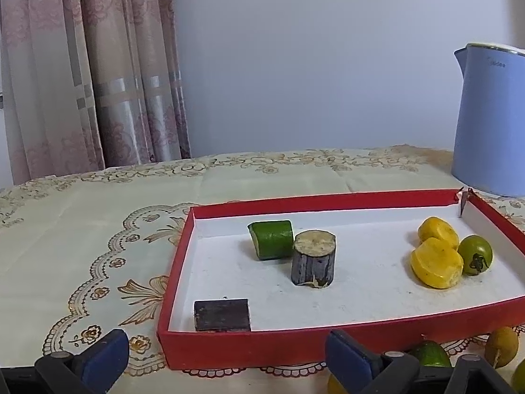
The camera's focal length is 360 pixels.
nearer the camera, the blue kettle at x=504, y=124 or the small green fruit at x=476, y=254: the small green fruit
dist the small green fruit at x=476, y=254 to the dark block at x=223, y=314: 22 cm
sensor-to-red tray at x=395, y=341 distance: 19 cm
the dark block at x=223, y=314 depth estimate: 21 cm
